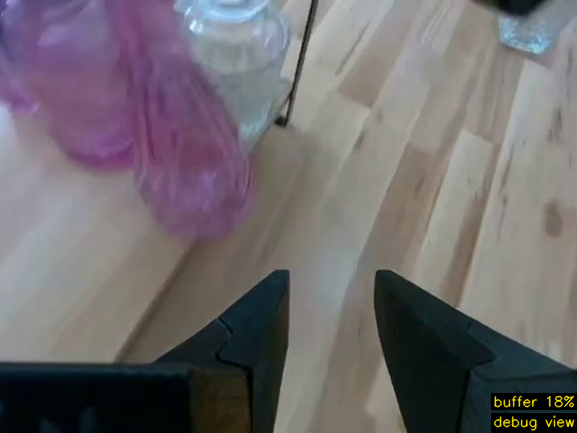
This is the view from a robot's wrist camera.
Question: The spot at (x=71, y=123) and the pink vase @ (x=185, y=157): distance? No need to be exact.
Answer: The distance separating the spot at (x=71, y=123) and the pink vase @ (x=185, y=157) is roughly 69 mm.

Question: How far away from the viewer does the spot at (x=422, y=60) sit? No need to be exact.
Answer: The camera depth at the spot at (x=422, y=60) is 414 mm.

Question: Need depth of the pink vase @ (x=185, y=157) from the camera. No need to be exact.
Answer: The depth of the pink vase @ (x=185, y=157) is 220 mm.

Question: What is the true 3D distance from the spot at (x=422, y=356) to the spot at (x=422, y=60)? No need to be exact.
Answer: The distance of the spot at (x=422, y=356) from the spot at (x=422, y=60) is about 409 mm.

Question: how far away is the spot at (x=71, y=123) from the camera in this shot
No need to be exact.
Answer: The picture puts the spot at (x=71, y=123) at a depth of 225 mm.

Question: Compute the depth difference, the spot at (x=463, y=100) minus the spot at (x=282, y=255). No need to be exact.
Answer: Relative to the camera, the spot at (x=463, y=100) is deeper than the spot at (x=282, y=255) by 96 mm.

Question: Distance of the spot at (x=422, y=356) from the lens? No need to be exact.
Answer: As far as I can tell, the spot at (x=422, y=356) is 74 mm from the camera.

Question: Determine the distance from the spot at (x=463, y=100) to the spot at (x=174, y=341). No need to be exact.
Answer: The segment joining the spot at (x=463, y=100) and the spot at (x=174, y=341) has a length of 356 mm.

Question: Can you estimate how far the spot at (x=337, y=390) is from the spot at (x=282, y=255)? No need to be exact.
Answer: A string stretched from the spot at (x=282, y=255) to the spot at (x=337, y=390) would measure 104 mm.

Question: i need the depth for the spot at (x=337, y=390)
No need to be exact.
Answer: From the lens, the spot at (x=337, y=390) is about 266 mm away.

